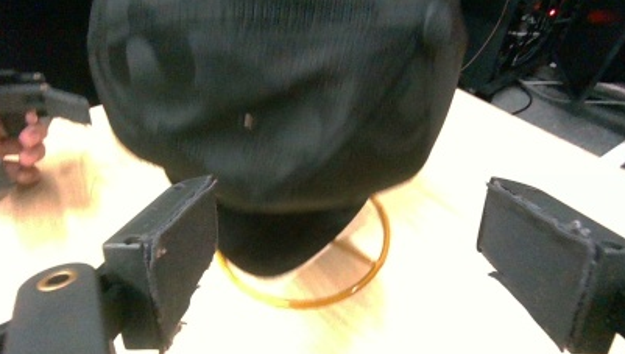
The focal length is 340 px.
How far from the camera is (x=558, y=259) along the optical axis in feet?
0.220

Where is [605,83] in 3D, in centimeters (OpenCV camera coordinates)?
(149.5, -47.7, 171.3)

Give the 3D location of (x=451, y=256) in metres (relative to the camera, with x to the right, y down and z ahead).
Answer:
(0.120, 0.069, 0.292)

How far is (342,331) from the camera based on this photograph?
9.62 inches

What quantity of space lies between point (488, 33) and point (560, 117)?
22.26 inches

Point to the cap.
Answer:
(281,103)

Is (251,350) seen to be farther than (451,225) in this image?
No

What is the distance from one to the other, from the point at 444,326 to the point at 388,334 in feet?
0.141

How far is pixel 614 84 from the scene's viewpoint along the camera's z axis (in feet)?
5.546

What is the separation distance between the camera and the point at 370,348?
9.27 inches

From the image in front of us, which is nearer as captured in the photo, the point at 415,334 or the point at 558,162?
the point at 415,334

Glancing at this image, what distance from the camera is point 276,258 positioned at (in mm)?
284

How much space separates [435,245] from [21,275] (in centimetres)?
35.0

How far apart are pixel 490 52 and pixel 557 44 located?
0.638 metres

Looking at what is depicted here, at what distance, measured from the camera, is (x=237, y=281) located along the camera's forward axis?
271 mm

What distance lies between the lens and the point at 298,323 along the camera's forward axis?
0.816ft

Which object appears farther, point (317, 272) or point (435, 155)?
point (435, 155)

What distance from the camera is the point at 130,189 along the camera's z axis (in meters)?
0.350
